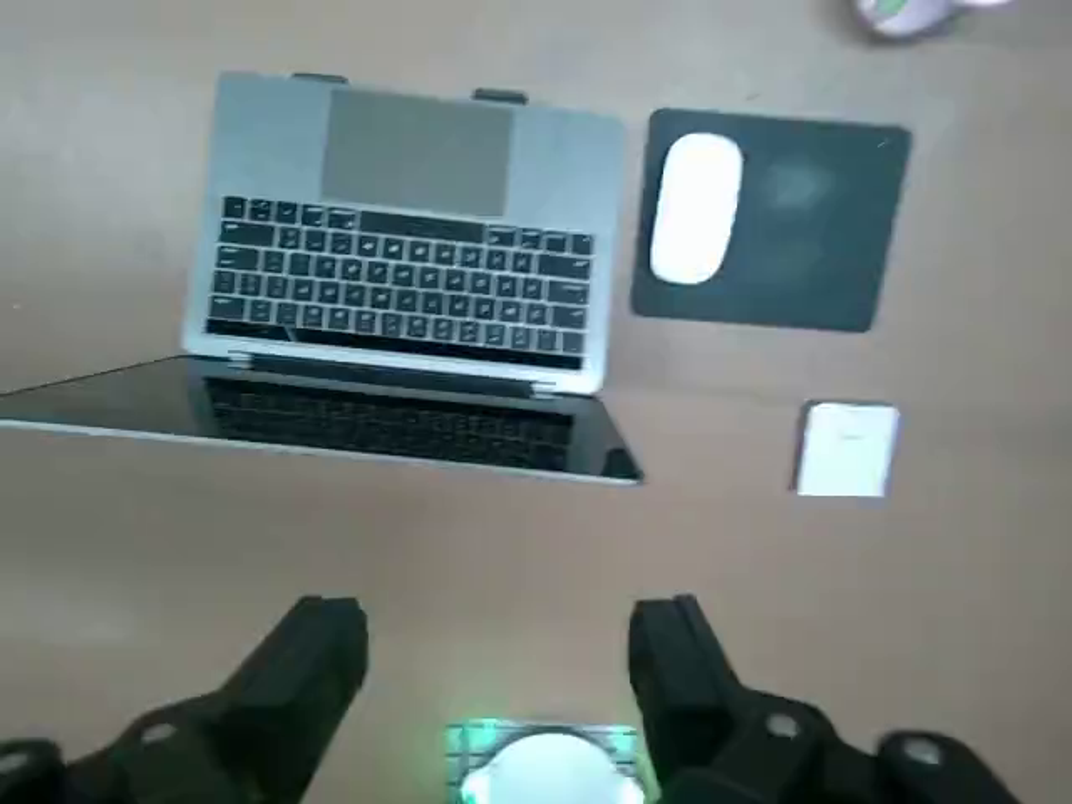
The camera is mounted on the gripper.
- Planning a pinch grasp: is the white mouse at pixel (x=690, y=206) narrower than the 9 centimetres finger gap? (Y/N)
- Y
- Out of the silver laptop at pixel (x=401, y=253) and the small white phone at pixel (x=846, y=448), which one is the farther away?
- I think the small white phone.
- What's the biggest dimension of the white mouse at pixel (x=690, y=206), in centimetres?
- I'd put the white mouse at pixel (x=690, y=206) at 11.4 centimetres.
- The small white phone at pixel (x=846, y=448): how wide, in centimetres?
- I'd put it at 8.4 centimetres.
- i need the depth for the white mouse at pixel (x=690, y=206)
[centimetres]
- The white mouse at pixel (x=690, y=206) sits about 49.8 centimetres away.
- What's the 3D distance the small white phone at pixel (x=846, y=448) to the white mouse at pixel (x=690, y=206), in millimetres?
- Approximately 252 millimetres.
